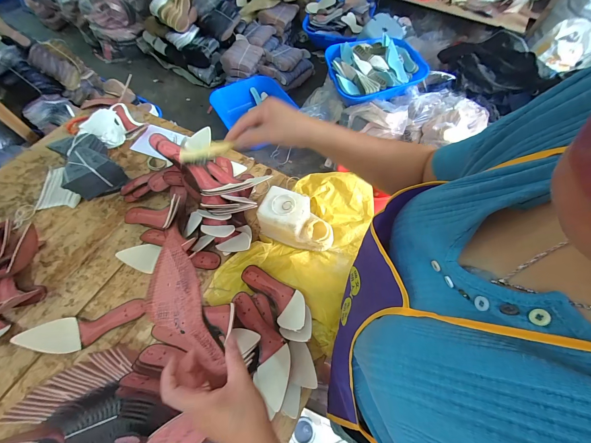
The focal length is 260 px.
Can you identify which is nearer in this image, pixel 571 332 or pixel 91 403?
pixel 571 332

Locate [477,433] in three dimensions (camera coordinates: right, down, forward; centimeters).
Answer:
(10.4, 12.1, 14.6)

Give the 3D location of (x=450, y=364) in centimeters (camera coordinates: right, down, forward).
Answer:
(10.8, 10.0, 17.7)

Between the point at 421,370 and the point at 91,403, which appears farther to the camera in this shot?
the point at 91,403

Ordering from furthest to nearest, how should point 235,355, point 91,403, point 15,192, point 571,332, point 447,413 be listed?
point 15,192 > point 91,403 > point 235,355 > point 447,413 > point 571,332

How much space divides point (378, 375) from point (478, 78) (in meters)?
2.04

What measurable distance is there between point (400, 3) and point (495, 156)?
2.55 metres

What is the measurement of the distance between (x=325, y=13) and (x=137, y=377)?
8.175ft

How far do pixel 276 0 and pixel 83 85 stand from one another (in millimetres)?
1560

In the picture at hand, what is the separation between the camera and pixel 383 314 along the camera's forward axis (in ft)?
0.86

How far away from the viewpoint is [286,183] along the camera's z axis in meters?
0.87

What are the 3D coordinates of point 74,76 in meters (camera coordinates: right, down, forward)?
(-1.455, -0.956, 1.679)

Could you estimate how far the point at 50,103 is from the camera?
1.63 metres

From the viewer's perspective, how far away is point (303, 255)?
708mm

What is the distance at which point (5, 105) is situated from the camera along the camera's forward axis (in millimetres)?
1516

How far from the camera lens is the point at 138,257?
0.66 meters

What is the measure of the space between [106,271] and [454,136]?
183.7 cm

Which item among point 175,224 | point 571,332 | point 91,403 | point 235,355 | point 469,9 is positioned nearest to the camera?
point 571,332

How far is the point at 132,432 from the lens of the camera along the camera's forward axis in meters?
0.46

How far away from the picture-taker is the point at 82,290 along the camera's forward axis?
68.0 cm

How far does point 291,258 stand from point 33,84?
207.5 cm

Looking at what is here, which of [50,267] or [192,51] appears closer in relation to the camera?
[50,267]

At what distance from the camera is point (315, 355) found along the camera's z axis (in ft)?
2.04
